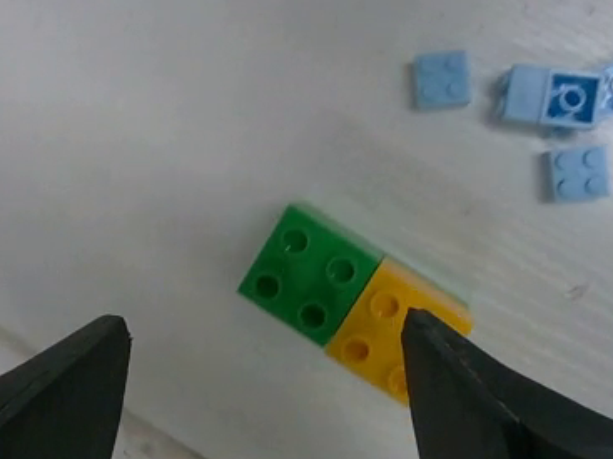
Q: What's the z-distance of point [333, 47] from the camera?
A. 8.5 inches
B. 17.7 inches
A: A
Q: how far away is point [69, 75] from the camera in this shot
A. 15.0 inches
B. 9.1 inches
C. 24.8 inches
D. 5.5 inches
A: B
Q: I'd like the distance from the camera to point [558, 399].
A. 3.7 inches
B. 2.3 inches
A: A
